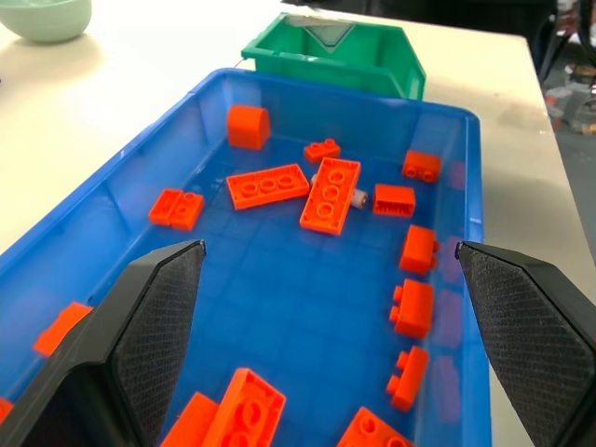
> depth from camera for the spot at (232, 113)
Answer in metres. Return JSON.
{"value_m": 0.331}
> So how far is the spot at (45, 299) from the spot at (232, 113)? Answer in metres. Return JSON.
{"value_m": 0.210}
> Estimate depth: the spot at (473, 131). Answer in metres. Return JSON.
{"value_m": 0.275}
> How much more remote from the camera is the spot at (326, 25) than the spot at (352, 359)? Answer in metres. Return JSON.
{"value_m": 0.190}
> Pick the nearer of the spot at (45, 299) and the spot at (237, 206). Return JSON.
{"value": "spot at (45, 299)"}
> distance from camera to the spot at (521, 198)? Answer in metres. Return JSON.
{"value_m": 0.319}
